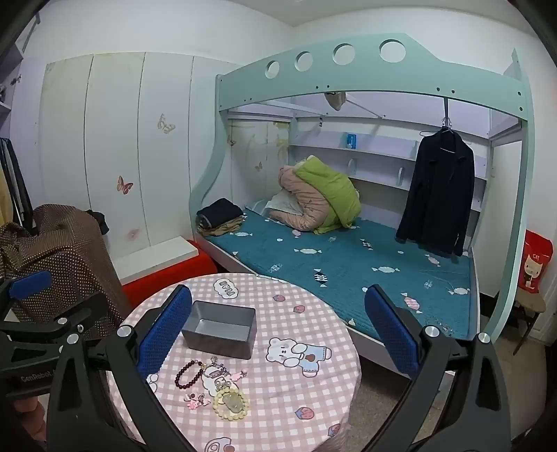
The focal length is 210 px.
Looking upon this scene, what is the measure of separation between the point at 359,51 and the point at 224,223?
54.85 inches

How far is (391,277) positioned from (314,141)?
4.916 ft

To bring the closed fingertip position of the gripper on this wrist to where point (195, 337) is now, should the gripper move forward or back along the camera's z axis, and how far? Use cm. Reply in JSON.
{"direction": "forward", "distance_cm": 23.8}

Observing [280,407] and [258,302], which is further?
[258,302]

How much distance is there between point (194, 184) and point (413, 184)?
1.63 meters

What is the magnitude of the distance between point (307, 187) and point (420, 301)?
1100mm

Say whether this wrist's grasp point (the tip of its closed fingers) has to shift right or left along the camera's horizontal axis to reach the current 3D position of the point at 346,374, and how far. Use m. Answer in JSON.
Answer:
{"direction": "right", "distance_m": 0.135}

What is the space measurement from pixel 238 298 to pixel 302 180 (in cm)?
121.9

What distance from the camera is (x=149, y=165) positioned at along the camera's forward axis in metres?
1.27

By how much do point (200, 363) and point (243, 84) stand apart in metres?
1.50

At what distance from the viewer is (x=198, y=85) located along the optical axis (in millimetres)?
1307

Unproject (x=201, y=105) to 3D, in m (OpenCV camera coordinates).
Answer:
(-0.584, -0.928, 1.393)

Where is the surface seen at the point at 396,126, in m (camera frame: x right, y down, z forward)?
(0.990, -0.828, 1.453)

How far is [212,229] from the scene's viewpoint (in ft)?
4.98

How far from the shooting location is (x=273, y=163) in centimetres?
211.2

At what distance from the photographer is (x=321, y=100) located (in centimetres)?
180.4

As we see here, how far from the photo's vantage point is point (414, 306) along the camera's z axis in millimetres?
831

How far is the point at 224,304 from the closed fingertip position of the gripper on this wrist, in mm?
363

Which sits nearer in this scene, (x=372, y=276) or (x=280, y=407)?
(x=280, y=407)

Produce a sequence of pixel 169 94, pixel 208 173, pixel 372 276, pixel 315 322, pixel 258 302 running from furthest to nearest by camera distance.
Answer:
pixel 208 173, pixel 169 94, pixel 372 276, pixel 258 302, pixel 315 322

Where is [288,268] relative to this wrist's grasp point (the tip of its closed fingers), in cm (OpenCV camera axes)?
(5.9, 19.8, 105.7)

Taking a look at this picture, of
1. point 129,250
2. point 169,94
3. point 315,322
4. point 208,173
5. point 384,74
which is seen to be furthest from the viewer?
point 208,173

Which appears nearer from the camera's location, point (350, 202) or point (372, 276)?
point (372, 276)

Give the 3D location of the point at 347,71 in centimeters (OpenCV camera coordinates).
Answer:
(31.1, -68.9, 73.7)

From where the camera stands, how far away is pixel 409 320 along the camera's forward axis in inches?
3.08

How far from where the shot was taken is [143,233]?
136.7cm

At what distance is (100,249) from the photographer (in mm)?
793
